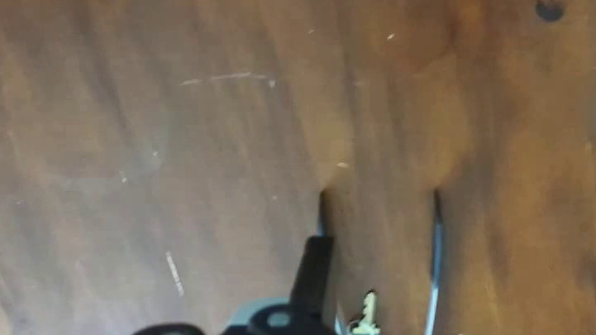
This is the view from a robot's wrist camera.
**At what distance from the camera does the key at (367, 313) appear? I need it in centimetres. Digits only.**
46.7

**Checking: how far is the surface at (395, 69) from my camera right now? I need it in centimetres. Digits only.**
41.5

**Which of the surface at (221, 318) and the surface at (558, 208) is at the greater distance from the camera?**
surface at (221, 318)

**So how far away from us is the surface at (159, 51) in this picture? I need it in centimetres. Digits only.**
43.8

